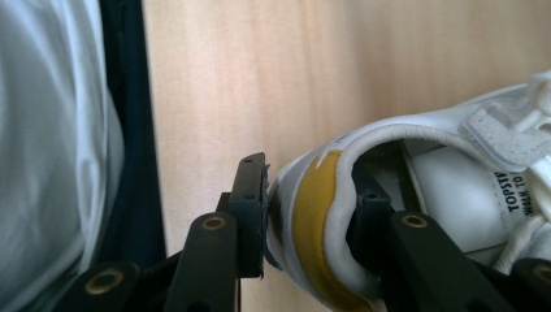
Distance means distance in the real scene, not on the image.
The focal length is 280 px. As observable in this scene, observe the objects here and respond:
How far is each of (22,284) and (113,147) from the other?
3.71 inches

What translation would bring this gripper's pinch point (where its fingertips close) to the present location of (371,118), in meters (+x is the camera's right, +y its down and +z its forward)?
(0.043, -0.026, 0.039)

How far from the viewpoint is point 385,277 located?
0.235 ft

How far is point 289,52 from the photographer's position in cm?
15.2

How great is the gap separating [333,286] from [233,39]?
130 mm

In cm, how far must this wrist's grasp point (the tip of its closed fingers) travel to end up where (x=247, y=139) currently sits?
4.6

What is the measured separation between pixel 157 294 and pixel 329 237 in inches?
1.65

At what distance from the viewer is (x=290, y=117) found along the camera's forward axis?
0.492 ft

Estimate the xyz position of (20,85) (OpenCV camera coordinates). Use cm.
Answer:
(-14.1, -3.9, 15.5)

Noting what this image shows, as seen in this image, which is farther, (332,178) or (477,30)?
(477,30)

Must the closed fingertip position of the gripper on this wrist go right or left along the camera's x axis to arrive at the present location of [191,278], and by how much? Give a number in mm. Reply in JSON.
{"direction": "left", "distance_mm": 24}

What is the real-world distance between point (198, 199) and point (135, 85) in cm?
10.0

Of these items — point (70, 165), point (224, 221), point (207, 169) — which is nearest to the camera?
point (224, 221)

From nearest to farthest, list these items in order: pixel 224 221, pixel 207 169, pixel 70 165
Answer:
pixel 224 221
pixel 207 169
pixel 70 165

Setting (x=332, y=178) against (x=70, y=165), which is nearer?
(x=332, y=178)

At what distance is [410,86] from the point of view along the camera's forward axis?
0.153 metres

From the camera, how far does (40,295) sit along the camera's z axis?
18.0 cm

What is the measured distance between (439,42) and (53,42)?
0.228m

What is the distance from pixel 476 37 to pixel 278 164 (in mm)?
131

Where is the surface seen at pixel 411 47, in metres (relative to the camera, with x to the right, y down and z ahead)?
(0.075, -0.059, 0.154)

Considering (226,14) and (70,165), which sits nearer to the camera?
(226,14)

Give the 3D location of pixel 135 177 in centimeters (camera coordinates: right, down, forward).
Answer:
(-9.7, 1.5, 19.7)

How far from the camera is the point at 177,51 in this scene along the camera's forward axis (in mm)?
150

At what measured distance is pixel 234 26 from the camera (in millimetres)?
152

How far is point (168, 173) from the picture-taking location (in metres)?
0.147

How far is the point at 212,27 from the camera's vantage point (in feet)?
0.497

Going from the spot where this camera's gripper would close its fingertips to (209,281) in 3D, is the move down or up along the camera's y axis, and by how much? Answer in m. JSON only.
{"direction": "down", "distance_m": 0.017}
